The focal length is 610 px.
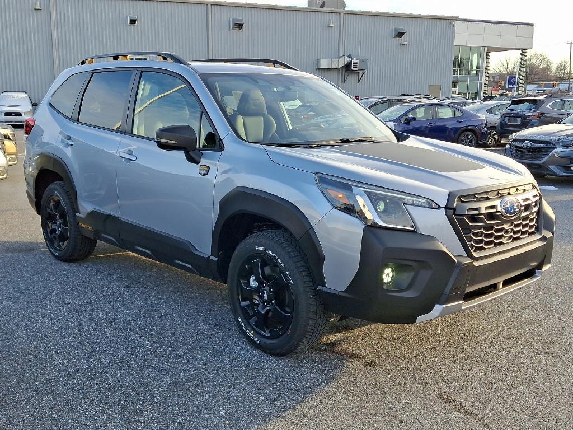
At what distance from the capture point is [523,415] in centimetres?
304

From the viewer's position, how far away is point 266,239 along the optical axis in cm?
358

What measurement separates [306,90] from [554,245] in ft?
11.4

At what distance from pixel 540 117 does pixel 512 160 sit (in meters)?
14.5

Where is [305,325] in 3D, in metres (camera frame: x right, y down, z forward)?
(0.11, 0.63, 3.44)

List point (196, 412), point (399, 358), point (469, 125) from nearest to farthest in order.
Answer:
1. point (196, 412)
2. point (399, 358)
3. point (469, 125)

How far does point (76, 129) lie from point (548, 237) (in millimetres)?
3906

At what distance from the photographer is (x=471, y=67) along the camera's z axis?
58125mm

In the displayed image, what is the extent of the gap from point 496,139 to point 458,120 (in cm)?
351

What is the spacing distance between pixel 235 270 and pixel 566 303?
2.65 meters

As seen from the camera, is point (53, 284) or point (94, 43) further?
point (94, 43)

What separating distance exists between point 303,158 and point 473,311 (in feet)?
6.23

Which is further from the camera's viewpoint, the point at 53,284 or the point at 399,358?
the point at 53,284

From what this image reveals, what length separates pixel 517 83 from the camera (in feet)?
171

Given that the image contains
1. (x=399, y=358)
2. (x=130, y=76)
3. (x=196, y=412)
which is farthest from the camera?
(x=130, y=76)

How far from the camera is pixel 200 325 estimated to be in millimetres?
4238

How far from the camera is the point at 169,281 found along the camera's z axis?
520 cm

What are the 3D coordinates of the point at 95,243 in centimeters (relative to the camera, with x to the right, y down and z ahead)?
(-177, 26, 563)

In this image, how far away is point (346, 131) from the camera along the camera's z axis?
4480mm

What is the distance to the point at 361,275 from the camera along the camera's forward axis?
3189 millimetres

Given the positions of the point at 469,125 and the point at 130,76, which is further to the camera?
the point at 469,125

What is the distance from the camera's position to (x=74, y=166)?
5.25m

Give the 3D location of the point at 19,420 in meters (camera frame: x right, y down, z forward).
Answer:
(-1.31, 1.01, 2.97)
